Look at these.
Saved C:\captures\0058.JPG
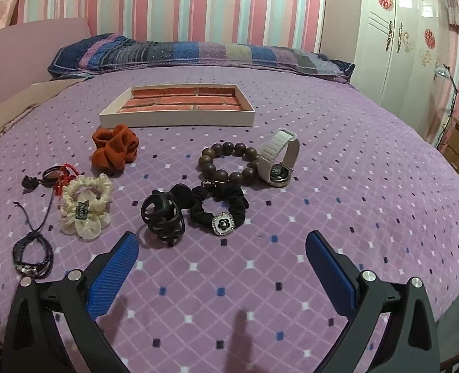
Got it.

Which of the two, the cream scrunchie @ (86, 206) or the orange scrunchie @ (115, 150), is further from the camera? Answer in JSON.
{"result": "orange scrunchie"}

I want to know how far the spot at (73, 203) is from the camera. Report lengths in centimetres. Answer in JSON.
{"result_cm": 17.8}

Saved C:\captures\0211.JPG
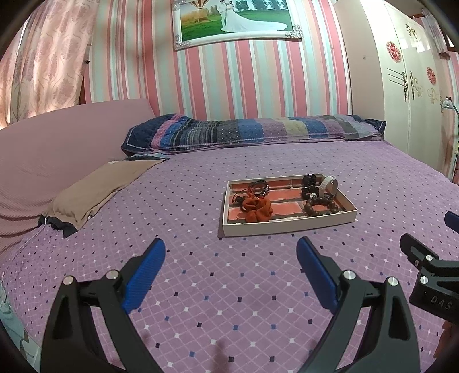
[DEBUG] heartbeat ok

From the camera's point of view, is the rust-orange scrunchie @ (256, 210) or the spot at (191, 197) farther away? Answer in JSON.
{"result": "spot at (191, 197)"}

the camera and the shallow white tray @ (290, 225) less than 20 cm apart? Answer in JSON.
{"result": false}

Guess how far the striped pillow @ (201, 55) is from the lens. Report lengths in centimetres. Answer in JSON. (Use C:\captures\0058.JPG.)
{"result_cm": 102.3}

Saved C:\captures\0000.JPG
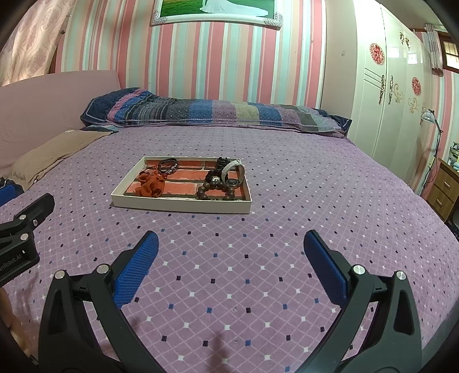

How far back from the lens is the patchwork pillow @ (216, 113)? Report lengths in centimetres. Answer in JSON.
{"result_cm": 114.7}

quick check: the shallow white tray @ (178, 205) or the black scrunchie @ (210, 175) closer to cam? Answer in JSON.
{"result": "shallow white tray"}

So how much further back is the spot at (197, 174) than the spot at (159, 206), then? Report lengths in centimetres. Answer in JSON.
{"result_cm": 16.9}

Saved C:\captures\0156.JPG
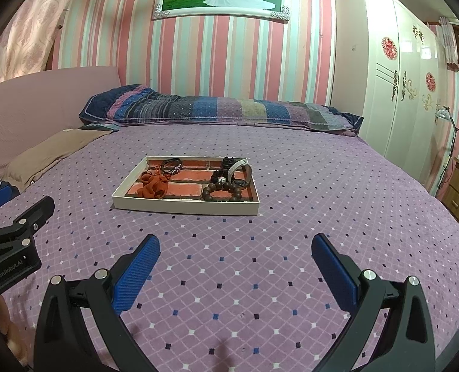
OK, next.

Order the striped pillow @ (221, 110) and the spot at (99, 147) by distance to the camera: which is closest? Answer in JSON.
{"result": "spot at (99, 147)"}

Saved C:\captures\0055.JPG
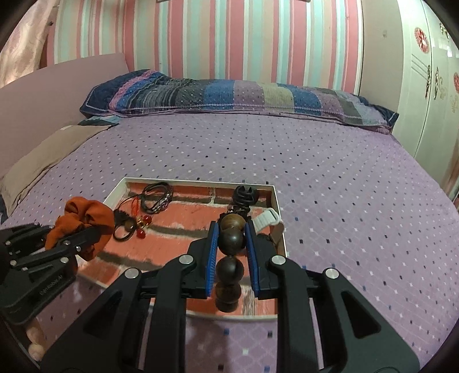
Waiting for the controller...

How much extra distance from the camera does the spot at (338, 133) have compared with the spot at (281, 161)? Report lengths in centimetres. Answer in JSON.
{"result_cm": 23.8}

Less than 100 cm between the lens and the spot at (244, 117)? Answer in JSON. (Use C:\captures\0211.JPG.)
{"result": false}

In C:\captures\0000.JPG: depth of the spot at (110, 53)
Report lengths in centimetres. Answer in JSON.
{"result_cm": 124.7}

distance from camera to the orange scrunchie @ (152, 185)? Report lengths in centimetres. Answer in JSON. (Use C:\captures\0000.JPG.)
{"result_cm": 38.7}

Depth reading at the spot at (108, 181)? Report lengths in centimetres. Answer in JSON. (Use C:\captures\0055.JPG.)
{"result_cm": 39.9}

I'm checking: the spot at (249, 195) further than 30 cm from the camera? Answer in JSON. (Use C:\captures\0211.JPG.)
{"result": true}

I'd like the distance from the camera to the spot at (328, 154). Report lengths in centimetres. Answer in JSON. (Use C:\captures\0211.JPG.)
{"result_cm": 85.0}

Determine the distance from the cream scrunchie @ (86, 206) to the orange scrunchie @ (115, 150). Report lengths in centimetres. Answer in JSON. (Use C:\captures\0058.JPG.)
{"result_cm": 8.5}

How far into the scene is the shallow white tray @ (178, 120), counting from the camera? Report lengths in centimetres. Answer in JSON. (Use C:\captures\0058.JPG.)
{"result_cm": 37.9}

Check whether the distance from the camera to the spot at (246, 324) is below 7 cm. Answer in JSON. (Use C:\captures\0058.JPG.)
{"result": false}

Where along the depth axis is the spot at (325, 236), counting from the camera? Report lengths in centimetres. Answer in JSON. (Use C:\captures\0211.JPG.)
{"result_cm": 33.9}

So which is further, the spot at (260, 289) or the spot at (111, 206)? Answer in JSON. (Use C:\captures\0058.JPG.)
{"result": "spot at (111, 206)"}

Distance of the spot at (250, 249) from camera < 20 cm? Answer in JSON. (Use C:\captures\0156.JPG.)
{"result": false}

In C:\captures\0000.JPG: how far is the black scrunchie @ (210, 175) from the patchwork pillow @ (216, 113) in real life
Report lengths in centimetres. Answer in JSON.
{"result_cm": 78.1}

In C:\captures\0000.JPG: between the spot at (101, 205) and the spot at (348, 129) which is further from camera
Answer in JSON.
{"result": "spot at (348, 129)"}

